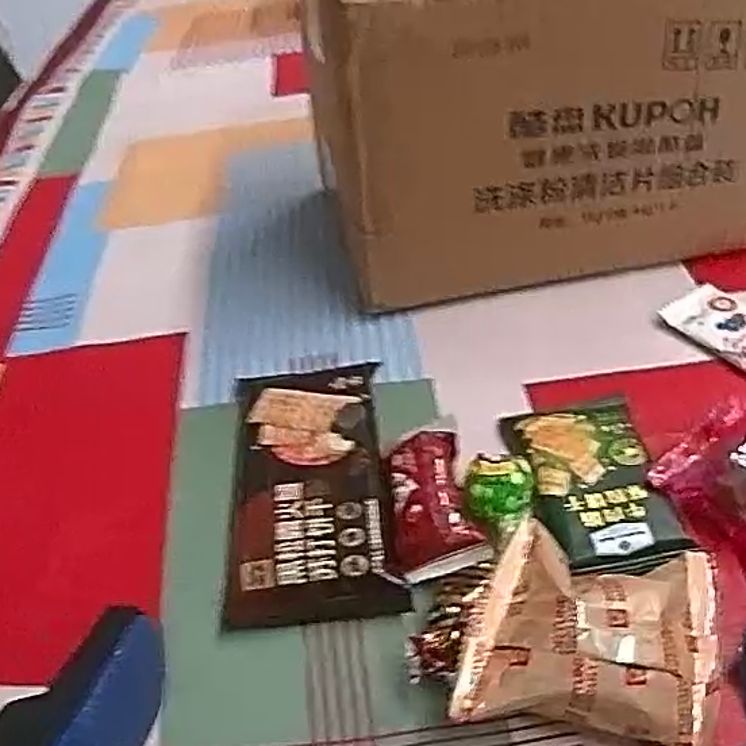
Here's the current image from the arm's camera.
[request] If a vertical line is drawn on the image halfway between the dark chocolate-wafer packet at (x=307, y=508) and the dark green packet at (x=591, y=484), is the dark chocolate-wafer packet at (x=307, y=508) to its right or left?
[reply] left
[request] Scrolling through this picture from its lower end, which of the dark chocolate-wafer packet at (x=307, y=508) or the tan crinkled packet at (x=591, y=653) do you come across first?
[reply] the tan crinkled packet
